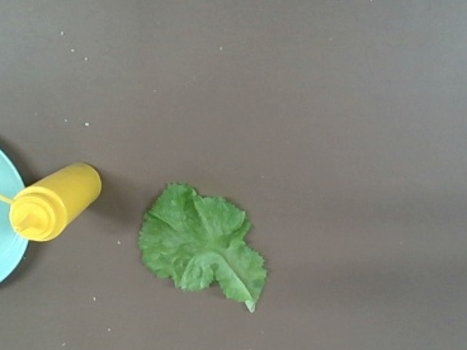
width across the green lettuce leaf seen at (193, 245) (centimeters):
14
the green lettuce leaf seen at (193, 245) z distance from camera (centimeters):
55
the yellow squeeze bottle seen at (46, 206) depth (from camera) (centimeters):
40
